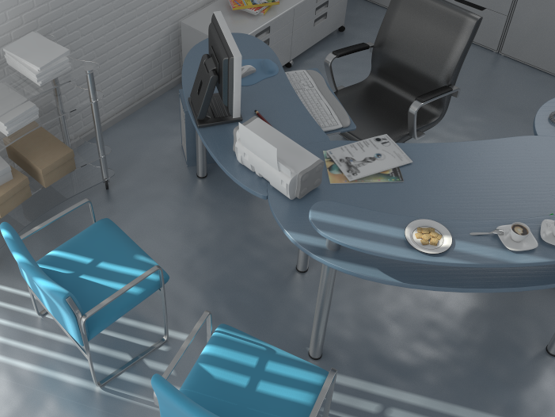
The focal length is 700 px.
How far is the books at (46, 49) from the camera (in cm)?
340.9
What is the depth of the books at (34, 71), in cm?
340.3
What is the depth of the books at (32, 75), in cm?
342.3
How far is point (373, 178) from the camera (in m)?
2.964
